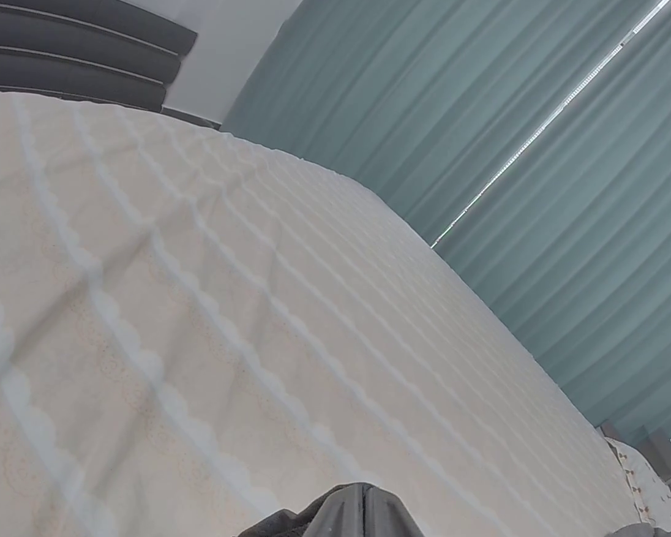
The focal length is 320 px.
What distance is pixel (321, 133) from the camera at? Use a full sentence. The range from the camera to pixel (321, 133) is 179.6 cm.
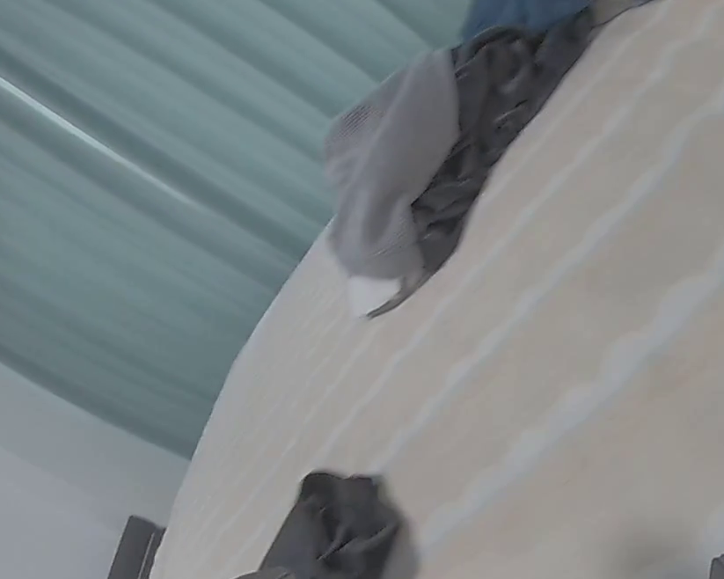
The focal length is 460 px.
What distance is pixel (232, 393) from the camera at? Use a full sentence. The range from the camera to pixel (232, 393) is 129.6 cm.
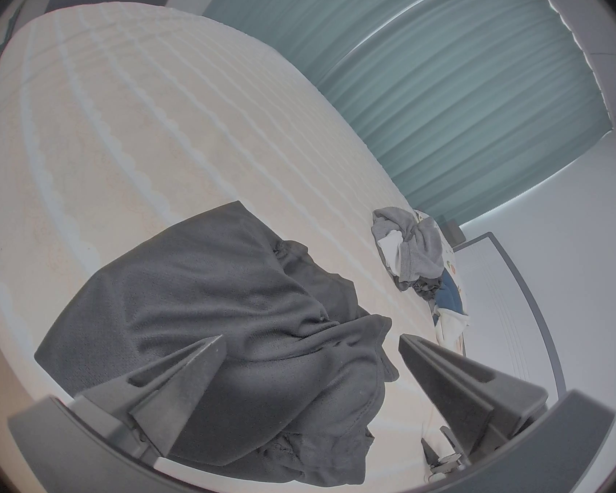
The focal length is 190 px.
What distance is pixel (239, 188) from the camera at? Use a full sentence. The range from the camera to pixel (239, 188) is 21.8 cm.
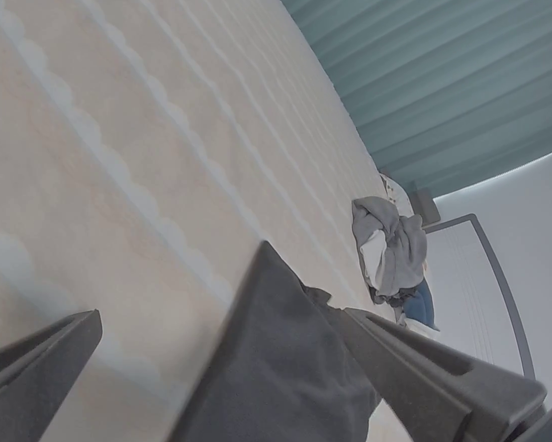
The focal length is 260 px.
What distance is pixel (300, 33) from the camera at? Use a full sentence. The range from the camera to pixel (300, 33) is 100.5 cm.
